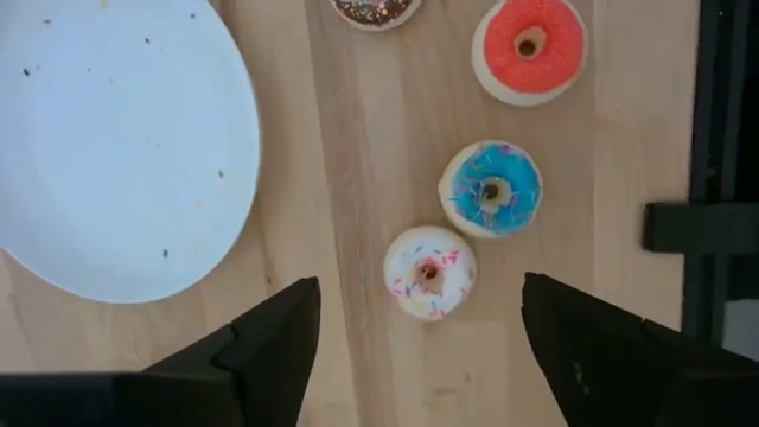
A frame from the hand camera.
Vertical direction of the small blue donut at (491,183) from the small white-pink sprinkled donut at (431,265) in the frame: up
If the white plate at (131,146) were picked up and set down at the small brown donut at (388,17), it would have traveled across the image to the right.
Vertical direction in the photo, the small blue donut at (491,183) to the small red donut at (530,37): up.
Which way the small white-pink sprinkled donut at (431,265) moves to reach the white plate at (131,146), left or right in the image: left.
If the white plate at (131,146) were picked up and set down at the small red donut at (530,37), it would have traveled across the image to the right.
